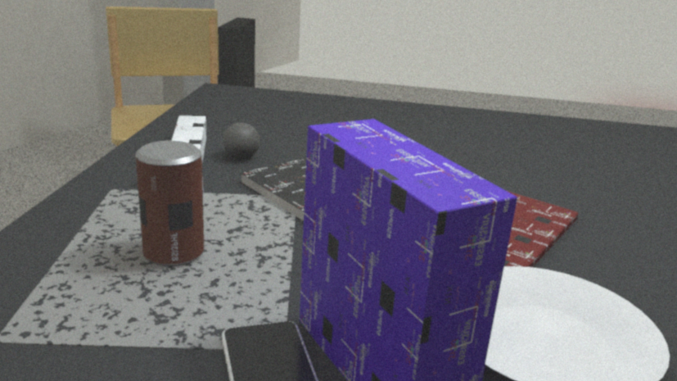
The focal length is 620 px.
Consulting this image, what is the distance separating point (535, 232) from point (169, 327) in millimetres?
459

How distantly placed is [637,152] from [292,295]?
0.795 metres

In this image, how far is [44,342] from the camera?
0.540 metres

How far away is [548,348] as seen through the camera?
22.44 inches

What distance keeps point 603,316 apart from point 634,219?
301mm

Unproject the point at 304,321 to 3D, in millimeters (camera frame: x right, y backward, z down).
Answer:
(-32, -582, 123)

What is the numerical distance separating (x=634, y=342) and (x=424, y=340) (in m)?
0.271

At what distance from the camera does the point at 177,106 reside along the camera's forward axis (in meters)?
1.217

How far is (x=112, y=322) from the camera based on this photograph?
57.1 centimetres

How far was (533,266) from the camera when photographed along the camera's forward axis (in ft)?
2.354

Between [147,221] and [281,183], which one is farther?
[281,183]

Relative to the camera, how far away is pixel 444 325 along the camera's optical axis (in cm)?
41.8

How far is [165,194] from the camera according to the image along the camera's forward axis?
0.629 m

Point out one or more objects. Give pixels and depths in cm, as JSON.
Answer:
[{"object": "box", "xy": [399, 262], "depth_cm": 42.0}, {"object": "ball", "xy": [241, 141], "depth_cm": 94.0}, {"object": "plate", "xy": [573, 337], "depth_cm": 58.9}, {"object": "can", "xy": [170, 202], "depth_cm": 63.3}]

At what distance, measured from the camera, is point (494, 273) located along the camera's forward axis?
16.64 inches

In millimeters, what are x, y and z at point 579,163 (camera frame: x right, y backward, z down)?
(413, -1058, -46)

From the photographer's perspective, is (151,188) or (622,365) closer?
(622,365)

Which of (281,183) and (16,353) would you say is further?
(281,183)
